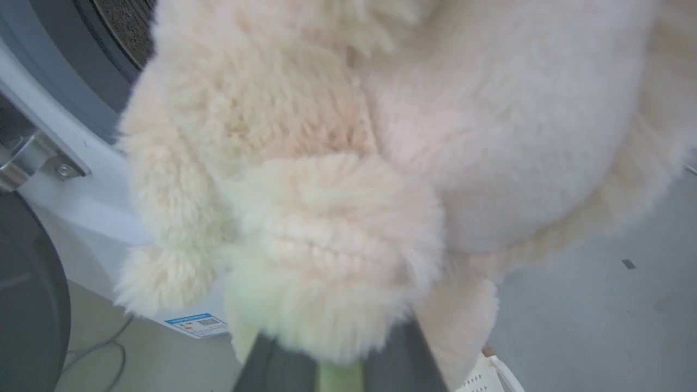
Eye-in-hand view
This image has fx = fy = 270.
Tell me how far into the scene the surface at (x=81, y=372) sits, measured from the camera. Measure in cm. 47.7 cm.
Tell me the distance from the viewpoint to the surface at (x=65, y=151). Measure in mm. 181 mm.
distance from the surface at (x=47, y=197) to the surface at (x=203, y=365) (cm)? 41.3 cm.
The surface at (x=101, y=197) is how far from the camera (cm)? 21.9 cm.
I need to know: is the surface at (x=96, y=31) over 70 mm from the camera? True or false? True.
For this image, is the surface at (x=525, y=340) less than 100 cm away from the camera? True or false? True.
